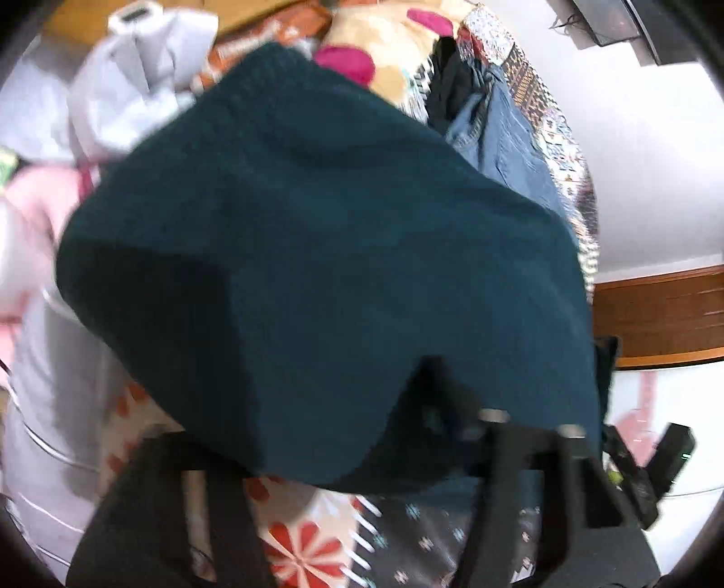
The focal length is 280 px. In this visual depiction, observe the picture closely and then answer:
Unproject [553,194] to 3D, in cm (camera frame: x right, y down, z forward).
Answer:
(29.5, -15.0, 33.7)

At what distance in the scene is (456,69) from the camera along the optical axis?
0.963ft

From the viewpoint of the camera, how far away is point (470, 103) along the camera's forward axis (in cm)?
26.1

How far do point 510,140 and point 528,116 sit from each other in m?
0.276

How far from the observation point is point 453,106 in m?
0.264

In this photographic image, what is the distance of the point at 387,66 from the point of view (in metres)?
0.210

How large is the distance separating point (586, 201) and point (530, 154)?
39.1 cm

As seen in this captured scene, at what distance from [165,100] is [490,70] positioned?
1.426 ft

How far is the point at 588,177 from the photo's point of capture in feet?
1.804

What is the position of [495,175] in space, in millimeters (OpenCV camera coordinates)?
(156, -136, 280)

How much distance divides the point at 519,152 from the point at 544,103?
395mm

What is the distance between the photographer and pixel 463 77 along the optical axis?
0.283 metres

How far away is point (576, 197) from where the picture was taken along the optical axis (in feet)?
1.759

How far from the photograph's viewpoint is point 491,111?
286 millimetres

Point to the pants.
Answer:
(317, 249)
